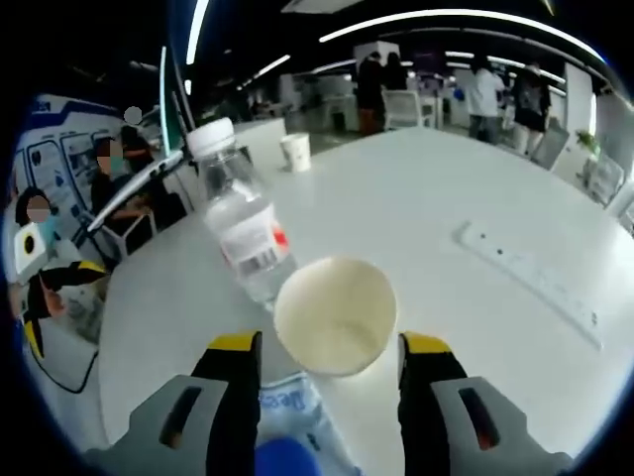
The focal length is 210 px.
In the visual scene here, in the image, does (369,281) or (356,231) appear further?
(356,231)

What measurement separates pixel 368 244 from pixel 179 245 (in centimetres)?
33.7

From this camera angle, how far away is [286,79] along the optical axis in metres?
3.484

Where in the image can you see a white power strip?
[530,282]

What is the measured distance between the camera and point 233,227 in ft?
0.418

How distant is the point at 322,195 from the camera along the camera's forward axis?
36.6 cm

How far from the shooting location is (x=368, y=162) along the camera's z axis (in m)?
0.460

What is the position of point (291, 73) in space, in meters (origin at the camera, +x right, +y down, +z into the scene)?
(-0.759, -3.643, 3.437)

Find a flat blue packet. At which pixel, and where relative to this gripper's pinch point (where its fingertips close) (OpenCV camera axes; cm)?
[290,416], offset (-3.7, 7.0, -1.8)

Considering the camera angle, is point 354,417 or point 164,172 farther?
point 164,172

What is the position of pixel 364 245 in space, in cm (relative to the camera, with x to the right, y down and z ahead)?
(4.6, 0.5, 25.4)

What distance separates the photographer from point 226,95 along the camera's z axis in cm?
306.0

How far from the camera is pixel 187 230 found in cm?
36.4

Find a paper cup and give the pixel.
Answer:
(334, 315)

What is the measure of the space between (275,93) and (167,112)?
14.302 ft

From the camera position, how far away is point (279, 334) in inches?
3.86

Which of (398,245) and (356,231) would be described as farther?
(356,231)

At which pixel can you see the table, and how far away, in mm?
(437,198), 309 mm

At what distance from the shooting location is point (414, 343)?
0.269ft

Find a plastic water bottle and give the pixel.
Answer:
[241,230]

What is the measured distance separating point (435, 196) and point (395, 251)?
153 millimetres

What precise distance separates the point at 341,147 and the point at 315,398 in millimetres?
612
